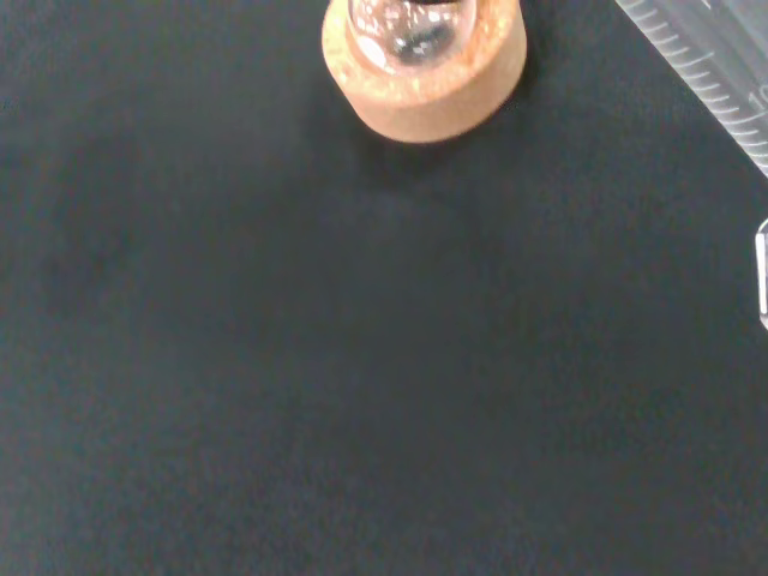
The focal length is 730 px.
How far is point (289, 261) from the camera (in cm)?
30.5
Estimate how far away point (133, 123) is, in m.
0.36
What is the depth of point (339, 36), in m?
0.29
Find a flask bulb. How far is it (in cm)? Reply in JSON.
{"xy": [408, 28], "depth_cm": 27.4}
